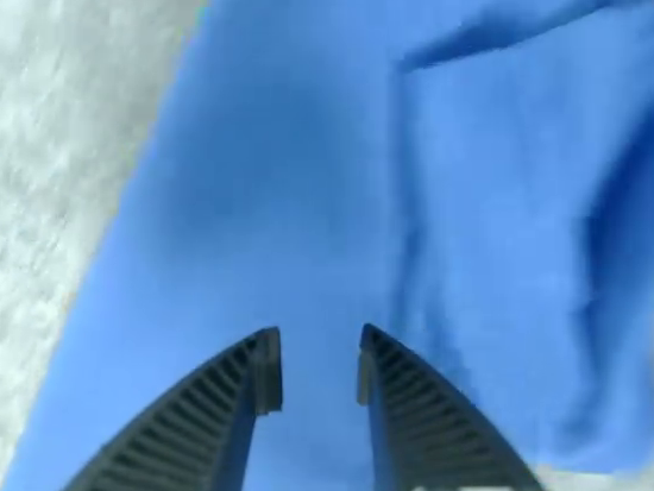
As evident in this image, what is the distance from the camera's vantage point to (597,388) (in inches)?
6.65

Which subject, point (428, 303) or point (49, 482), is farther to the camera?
point (49, 482)

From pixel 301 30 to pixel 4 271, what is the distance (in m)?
0.13

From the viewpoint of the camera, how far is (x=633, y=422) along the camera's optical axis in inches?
6.66

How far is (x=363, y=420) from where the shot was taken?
17.6cm

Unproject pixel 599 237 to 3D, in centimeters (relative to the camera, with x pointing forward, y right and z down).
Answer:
(16.2, 8.0, -0.2)

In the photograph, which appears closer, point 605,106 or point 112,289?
point 605,106

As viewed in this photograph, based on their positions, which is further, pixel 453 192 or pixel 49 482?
pixel 49 482

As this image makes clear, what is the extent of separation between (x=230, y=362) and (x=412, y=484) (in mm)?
48

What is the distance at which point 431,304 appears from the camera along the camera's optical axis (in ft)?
0.56

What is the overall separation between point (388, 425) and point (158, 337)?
0.351 feet

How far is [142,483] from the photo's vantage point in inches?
3.13

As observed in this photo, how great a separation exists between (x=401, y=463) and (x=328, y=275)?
8.9 cm

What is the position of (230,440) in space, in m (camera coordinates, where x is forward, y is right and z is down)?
(0.095, -0.017, 0.035)

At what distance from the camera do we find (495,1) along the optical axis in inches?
6.22

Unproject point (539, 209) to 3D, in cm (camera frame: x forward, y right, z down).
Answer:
(16.4, 6.4, -1.1)

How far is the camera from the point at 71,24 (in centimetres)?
17.3

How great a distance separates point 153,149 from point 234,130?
2.8 cm

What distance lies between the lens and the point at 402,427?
9.9 cm

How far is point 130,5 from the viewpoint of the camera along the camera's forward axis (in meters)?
0.17
